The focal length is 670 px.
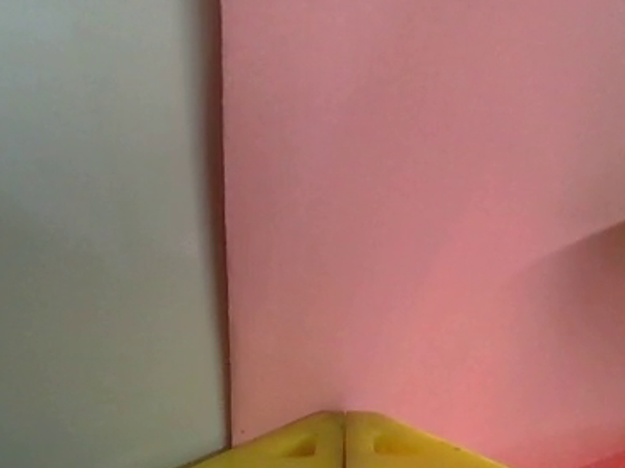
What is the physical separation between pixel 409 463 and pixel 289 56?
4.7 centimetres

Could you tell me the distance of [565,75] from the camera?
0.312ft

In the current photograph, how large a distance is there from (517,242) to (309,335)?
1.50 inches

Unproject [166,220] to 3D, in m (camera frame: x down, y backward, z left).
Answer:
(-0.001, -0.067, 0.015)

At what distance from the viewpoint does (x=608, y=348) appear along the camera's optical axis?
0.396 feet

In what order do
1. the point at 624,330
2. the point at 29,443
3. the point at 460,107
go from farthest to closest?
the point at 624,330 → the point at 460,107 → the point at 29,443

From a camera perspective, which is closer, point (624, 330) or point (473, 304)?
point (473, 304)

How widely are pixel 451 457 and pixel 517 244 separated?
0.037 m

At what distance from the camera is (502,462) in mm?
115

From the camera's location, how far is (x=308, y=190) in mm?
76

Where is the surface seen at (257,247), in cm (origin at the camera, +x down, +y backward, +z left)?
(0.1, -7.4, 0.6)

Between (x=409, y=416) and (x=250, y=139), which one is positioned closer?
(x=250, y=139)

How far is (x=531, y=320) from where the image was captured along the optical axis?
0.108m

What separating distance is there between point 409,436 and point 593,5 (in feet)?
0.217

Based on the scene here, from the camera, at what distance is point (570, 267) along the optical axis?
10.9 cm

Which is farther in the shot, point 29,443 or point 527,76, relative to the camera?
point 527,76

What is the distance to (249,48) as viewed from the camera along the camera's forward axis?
0.066 metres

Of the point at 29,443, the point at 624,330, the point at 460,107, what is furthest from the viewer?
the point at 624,330

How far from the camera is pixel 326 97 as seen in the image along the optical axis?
0.073 metres

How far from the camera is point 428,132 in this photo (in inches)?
3.32

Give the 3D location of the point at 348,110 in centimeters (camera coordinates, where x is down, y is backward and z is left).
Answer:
(-1.4, -7.6, -0.4)

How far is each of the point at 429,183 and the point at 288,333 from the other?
0.027 metres
